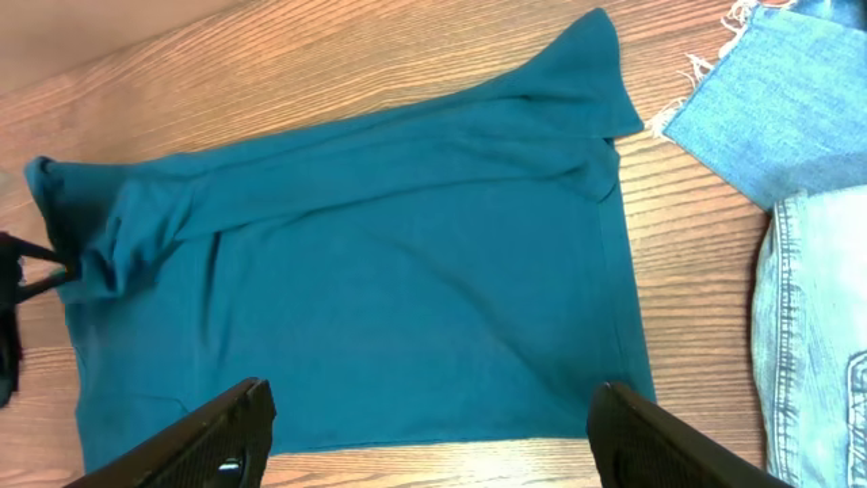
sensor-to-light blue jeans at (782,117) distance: 340 mm.
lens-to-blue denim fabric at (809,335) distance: 308 mm.
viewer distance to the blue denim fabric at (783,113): 340 mm.
